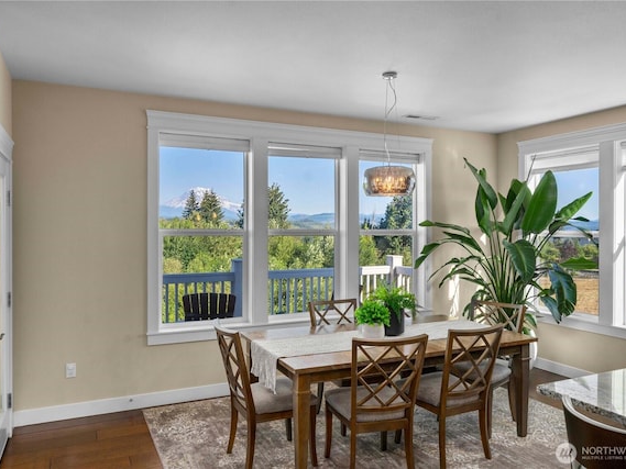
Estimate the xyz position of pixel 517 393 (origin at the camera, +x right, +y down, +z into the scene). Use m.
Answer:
(1.47, 1.15, 3.44)

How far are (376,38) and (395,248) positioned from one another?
285 cm

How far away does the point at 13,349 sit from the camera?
3.52 metres

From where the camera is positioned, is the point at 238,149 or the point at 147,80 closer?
the point at 147,80

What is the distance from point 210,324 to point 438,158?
309 centimetres

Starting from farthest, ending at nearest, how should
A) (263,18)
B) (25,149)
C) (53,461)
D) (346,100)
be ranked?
1. (346,100)
2. (25,149)
3. (53,461)
4. (263,18)

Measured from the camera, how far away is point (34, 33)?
274 cm

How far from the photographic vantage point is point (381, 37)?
2820mm

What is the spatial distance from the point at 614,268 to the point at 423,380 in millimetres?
2595

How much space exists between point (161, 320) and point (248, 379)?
1763 millimetres

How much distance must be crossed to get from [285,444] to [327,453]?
353mm

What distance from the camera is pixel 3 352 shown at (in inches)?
127

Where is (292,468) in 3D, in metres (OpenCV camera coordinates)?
(-0.13, 1.46, 2.96)

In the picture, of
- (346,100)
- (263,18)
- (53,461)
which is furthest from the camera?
(346,100)

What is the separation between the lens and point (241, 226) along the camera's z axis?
4.51 meters

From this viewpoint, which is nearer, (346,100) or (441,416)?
(441,416)

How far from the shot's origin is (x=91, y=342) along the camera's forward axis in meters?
3.79

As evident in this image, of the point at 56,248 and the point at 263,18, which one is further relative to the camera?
the point at 56,248

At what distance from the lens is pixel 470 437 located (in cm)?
342

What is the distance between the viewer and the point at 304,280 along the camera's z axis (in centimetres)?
482

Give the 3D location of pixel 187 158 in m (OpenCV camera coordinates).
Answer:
(-1.13, -0.69, 4.27)

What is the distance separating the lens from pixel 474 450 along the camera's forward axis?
321 centimetres

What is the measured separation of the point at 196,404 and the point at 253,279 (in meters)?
1.20
